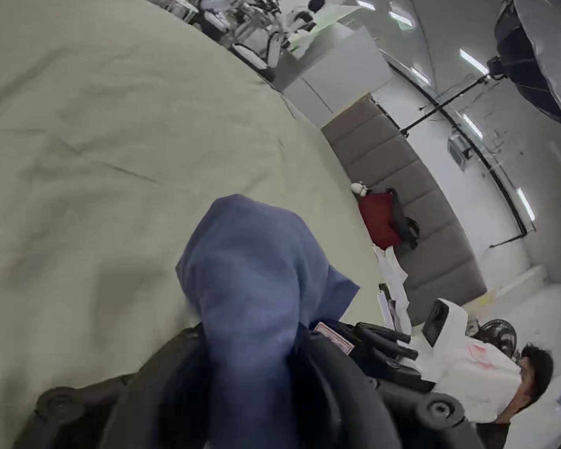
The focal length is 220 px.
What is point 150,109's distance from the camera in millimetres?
192

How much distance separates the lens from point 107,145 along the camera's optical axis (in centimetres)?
13.1

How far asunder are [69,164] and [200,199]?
0.380ft

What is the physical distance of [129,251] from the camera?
0.115 meters

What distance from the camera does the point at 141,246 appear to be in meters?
0.125

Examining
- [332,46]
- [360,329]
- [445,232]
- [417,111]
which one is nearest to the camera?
[360,329]

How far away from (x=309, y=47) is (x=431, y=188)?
126.51 inches

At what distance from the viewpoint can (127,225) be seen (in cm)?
12.3

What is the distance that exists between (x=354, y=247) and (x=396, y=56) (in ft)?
29.000

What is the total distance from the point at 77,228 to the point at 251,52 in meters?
3.043

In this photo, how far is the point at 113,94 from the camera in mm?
155

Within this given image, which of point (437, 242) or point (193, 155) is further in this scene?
point (437, 242)

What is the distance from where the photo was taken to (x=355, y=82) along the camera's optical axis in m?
2.793

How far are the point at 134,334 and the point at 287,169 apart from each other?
0.378m

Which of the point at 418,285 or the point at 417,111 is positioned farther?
the point at 417,111

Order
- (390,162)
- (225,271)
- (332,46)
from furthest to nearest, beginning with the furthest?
(332,46), (390,162), (225,271)

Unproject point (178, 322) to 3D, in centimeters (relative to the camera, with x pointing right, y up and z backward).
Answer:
(-6.2, -6.1, -12.0)

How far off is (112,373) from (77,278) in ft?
0.176

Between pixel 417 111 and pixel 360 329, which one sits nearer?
pixel 360 329

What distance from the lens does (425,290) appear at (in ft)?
2.517

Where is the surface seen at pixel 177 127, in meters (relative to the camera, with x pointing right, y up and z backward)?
(-0.111, 0.109, -0.213)

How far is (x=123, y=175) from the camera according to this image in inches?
5.30

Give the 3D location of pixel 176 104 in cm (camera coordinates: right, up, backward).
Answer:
(-12.7, 15.3, -23.3)
